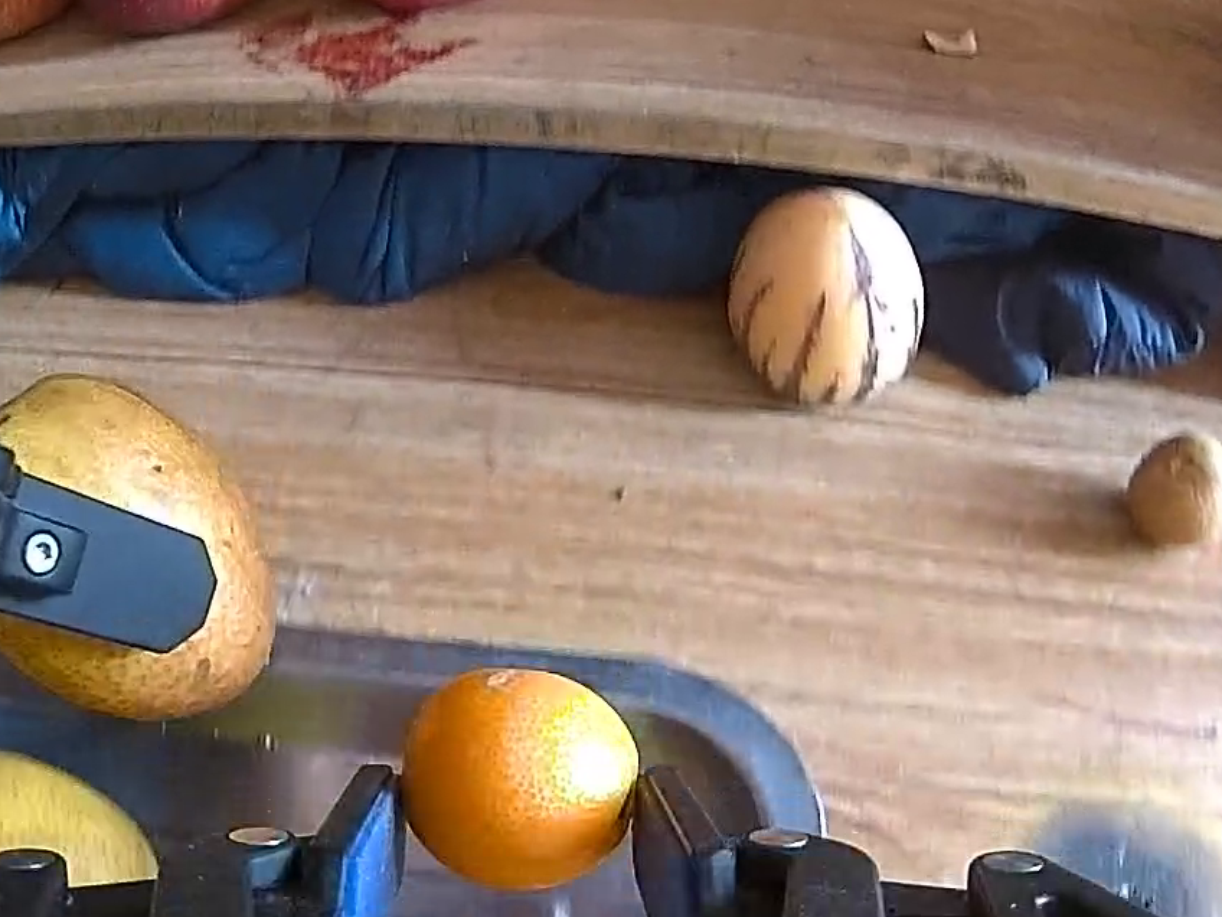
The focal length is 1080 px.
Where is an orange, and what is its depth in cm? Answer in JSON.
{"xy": [518, 762], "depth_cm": 13.3}
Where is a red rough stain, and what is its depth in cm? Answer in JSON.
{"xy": [365, 58], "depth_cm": 26.4}
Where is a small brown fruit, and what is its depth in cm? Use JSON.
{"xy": [1182, 488], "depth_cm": 21.8}
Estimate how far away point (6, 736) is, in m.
0.209
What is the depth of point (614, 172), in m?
0.276
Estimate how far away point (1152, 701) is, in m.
0.204
